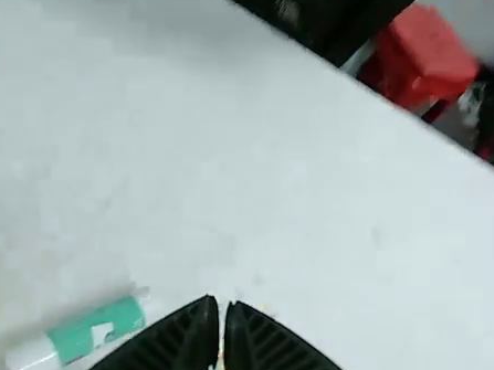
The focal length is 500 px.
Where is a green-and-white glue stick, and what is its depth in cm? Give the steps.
Pixel: (42, 355)
Edges: (68, 321), (85, 354)
Apparent span = sqrt((85 - 68)^2 + (354 - 321)^2) = 37 px
Actual span ≈ 1.9 cm
Distance from the camera = focal length * actual span / apparent span = 500 * 1.9 / 37 = 25.7 cm
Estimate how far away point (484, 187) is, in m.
0.505
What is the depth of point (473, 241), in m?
0.455
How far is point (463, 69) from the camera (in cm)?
137.5
